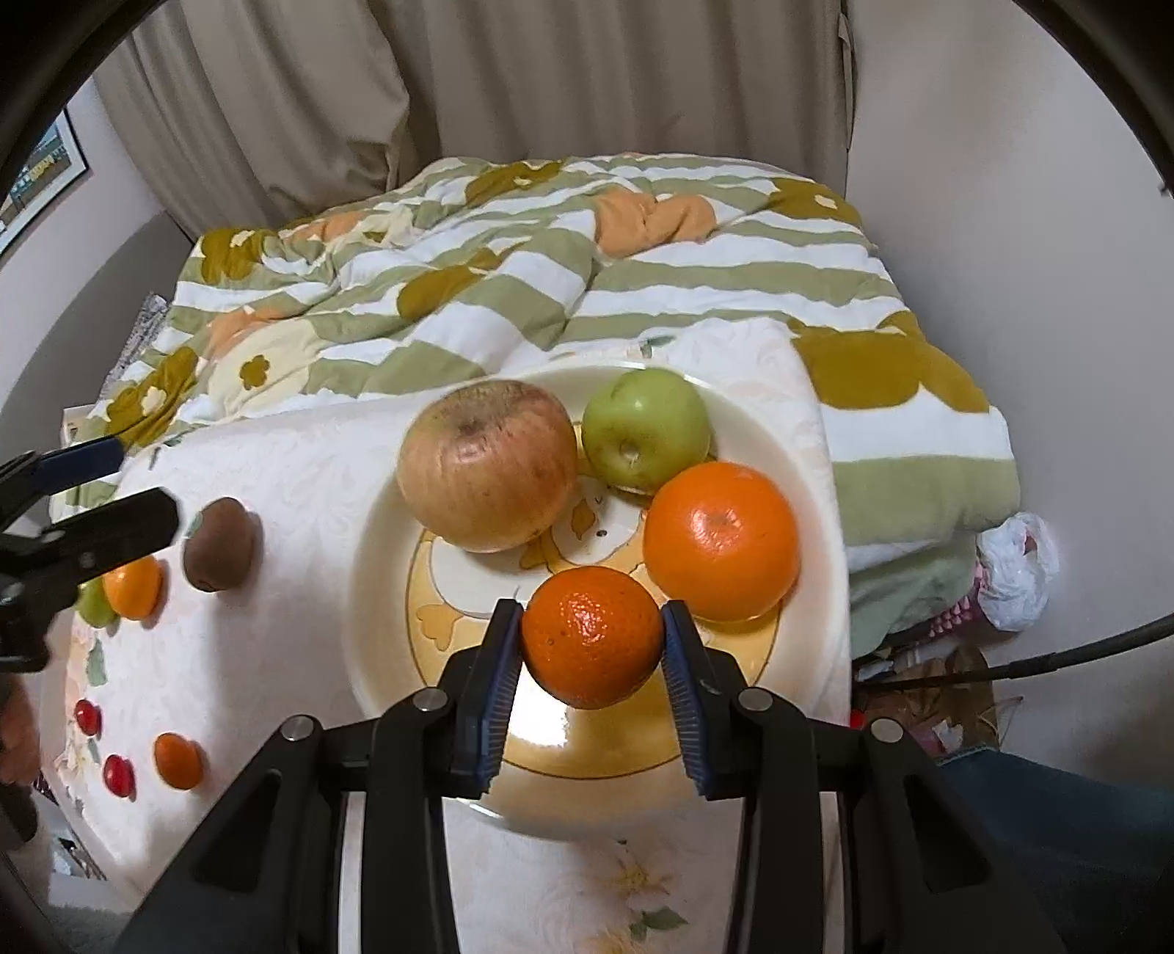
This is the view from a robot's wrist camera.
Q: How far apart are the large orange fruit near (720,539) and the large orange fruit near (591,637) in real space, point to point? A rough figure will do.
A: 6 centimeters.
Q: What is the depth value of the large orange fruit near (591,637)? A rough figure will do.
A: 10 centimeters.
